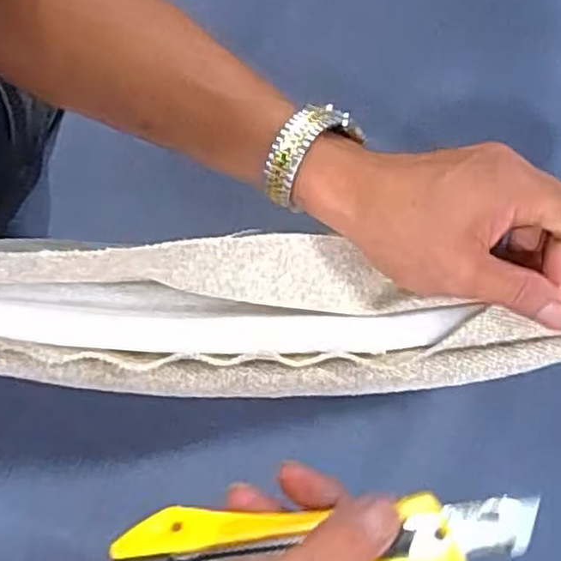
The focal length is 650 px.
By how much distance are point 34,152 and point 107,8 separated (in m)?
0.303

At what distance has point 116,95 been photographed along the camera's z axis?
0.324 m

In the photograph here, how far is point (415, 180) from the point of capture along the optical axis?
0.943 feet

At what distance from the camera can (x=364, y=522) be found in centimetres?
27.3

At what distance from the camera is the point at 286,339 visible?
0.336m

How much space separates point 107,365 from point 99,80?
0.459ft

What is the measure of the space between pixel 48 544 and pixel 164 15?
0.421m

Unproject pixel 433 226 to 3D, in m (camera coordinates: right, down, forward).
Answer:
(0.069, -0.025, 0.283)

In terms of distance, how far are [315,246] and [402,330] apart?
6.0 centimetres

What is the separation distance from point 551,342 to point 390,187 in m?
0.117

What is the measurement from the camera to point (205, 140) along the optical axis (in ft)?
1.059

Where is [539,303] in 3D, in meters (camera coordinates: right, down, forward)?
(0.121, 0.010, 0.295)

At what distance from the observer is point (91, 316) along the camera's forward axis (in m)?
0.358

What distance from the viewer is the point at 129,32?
1.016 feet

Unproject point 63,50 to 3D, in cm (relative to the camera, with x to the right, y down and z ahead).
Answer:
(-10.2, -11.2, 31.7)

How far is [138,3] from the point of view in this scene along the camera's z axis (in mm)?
310

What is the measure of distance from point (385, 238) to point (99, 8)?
175 millimetres

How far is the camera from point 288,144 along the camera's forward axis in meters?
0.302
